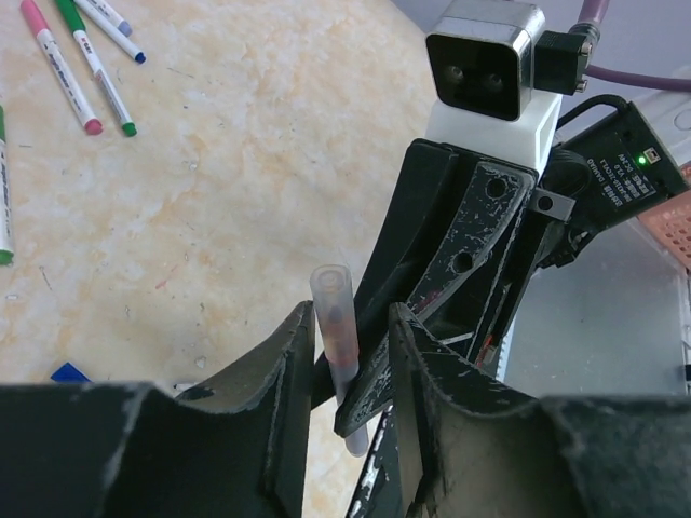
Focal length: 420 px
- What is the direct line distance between the spot at 550,202 and the spot at 50,341?
[A] 12 in
[B] 48 in
[C] 96 in
[D] 24 in
- A
- What's the depth to the spot at 550,202?
[A] 12 in
[B] 4 in
[C] 7 in
[D] 21 in
- C
- Say how far the spot at 219,381 is from the spot at 272,58.
[A] 30 in
[B] 18 in
[C] 11 in
- B
- which is deeper the spot at 114,161 or the spot at 219,381
[A] the spot at 219,381
[B] the spot at 114,161
- B
- Which has the larger depth value, the spot at 529,191 or the spot at 272,58?
[A] the spot at 529,191
[B] the spot at 272,58
- B
- Pick the nearer of the spot at 475,79 and the spot at 50,341.
[A] the spot at 50,341
[B] the spot at 475,79
- B
- Using depth, how far is the spot at 114,161 from the spot at 475,79?
[A] 12 in
[B] 4 in
[C] 2 in
[D] 7 in
- A
